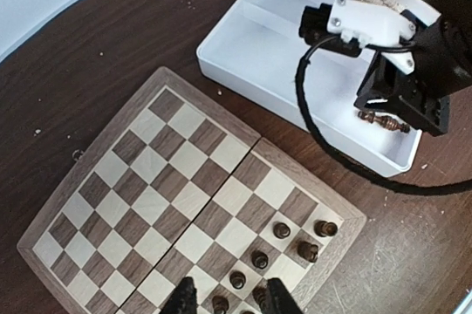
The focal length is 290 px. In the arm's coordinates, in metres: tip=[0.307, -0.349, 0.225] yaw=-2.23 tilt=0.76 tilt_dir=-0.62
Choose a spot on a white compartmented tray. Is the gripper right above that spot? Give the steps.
White compartmented tray: pixel (250, 53)
Going straight down, the gripper lands at: (238, 256)
Gap right in the image ≈ 0.016 m
Gap up in the image ≈ 0.237 m
Image right, in the arm's axes = (cos(yaw), sin(yaw)) = (cos(-2.23), sin(-2.23)) = (-0.612, -0.790)
Image up, in the arm's axes = (-sin(yaw), cos(yaw)) = (0.790, -0.612)
Move = gap right × image right + gap up × image up = 0.016 × (-0.612, -0.790) + 0.237 × (0.790, -0.612) = (0.177, -0.158) m
Goal = tip + move = (0.307, -0.349) + (0.177, -0.158) = (0.484, -0.507) m
Length of the move = √(0.177² + (-0.158)²) = 0.237 m
Lined up (within 0.02 m)? 0.237 ≥ 0.02, so no
